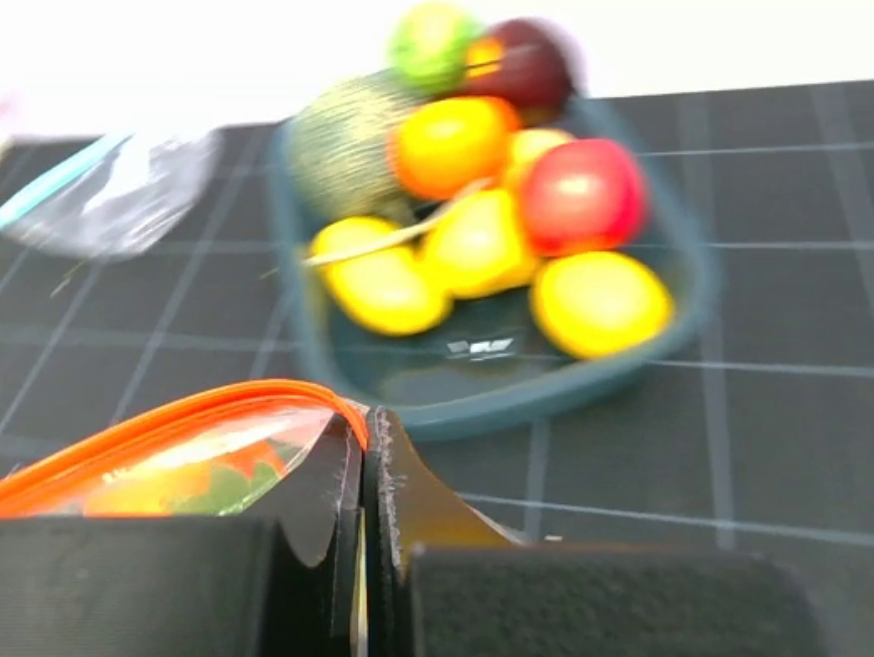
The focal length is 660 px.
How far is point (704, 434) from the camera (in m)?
0.394
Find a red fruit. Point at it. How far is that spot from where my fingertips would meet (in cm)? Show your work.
Where the fingertips would meet: at (363, 430), depth ≈ 14.9 cm
Red fruit: at (583, 193), depth ≈ 39.7 cm
Ahead = object depth - fingertip depth = 39.7 - 14.9 = 24.8 cm
Right of the fingertips ≈ 12.9 cm
Down from the fingertips ≈ -11.4 cm
Total distance = √(ahead² + right² + down²) = √(24.8² + 12.9² + (-11.4)²) = 30.2 cm
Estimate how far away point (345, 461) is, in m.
0.112
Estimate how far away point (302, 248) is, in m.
0.479
